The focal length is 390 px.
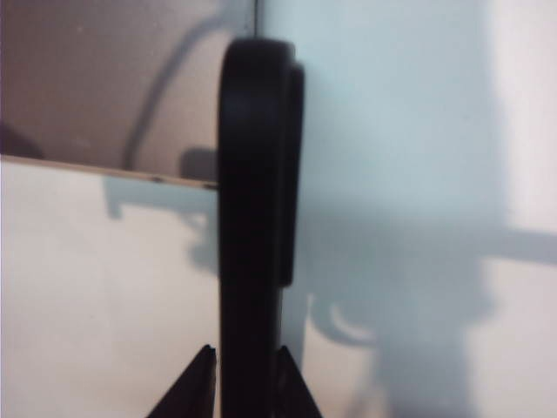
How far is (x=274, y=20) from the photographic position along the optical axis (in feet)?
0.413

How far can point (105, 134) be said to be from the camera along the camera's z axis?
132 mm

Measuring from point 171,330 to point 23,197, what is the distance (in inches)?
3.50

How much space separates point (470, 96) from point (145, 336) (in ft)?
0.560

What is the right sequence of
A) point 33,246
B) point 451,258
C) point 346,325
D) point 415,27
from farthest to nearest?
point 33,246 → point 346,325 → point 451,258 → point 415,27

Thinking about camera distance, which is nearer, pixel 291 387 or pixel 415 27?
pixel 291 387

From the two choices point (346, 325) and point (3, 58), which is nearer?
point (3, 58)

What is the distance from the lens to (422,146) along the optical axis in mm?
129

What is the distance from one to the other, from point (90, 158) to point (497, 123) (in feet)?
0.437

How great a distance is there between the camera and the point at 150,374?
7.86 inches

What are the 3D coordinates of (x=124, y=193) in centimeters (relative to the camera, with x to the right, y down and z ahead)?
(-6.5, -0.6, 16.3)

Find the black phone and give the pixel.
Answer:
[257, 200]

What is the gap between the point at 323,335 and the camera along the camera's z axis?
0.166m

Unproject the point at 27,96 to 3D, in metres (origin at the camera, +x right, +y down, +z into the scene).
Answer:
(-0.086, -0.038, 0.134)

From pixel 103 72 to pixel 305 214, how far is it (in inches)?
3.22

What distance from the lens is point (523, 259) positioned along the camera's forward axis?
0.441ft

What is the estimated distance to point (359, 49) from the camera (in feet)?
0.404

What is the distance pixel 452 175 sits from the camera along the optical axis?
13.0 cm
